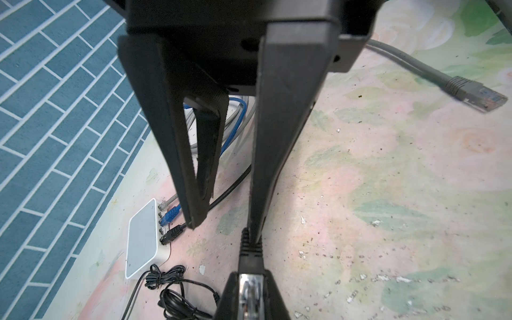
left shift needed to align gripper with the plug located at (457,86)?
no
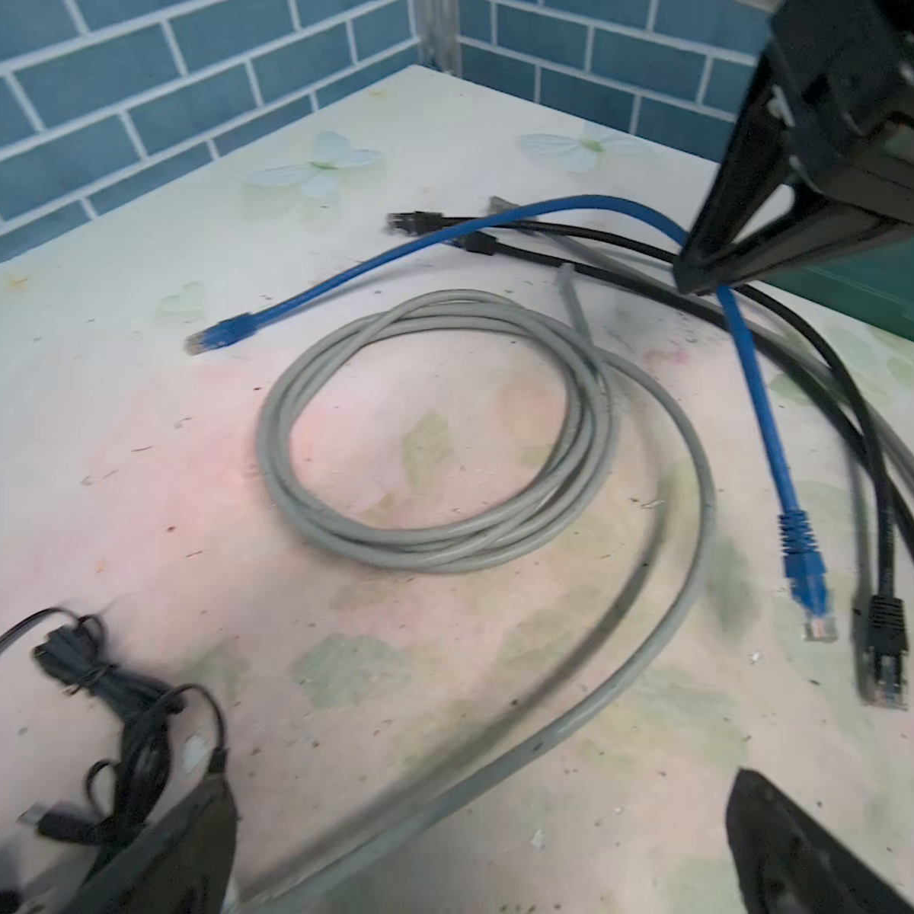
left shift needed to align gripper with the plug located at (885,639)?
no
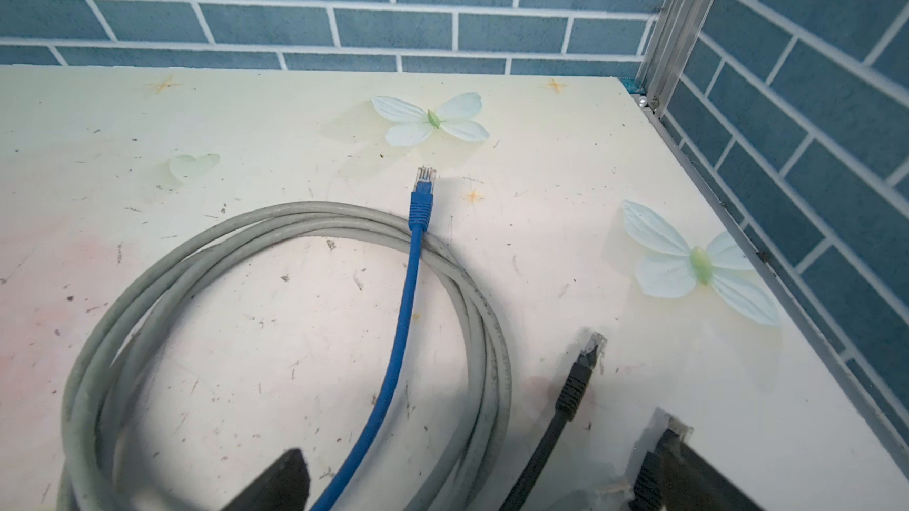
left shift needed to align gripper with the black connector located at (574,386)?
no
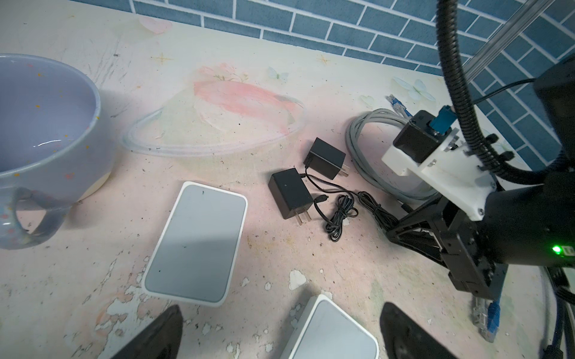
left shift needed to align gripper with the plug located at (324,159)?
no
